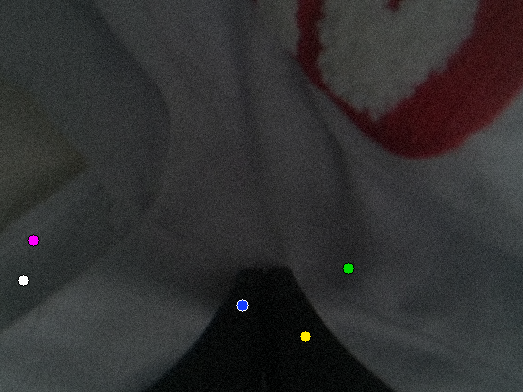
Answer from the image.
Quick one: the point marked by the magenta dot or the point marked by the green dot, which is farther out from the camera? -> As for the point marked by the green dot and the point marked by the magenta dot, the farther away is the point marked by the magenta dot.
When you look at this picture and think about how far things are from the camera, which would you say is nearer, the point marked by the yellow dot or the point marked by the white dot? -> In the depth comparison of the point marked by the yellow dot and the point marked by the white dot, the closer one is the point marked by the yellow dot.
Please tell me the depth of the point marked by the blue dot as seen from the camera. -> The point marked by the blue dot is at a depth of 9.6 cm.
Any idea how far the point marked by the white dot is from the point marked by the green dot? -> A string stretched from the point marked by the white dot to the point marked by the green dot would measure 9.5 cm.
